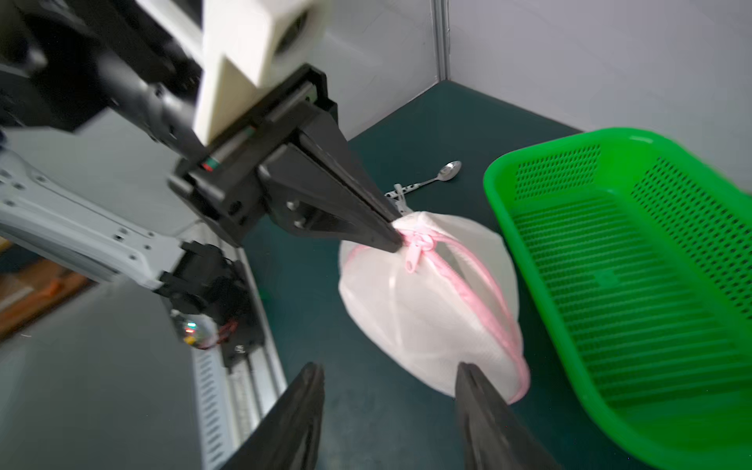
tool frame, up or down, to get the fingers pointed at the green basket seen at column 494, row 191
down
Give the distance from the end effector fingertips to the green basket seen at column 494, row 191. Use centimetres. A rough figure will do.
35cm
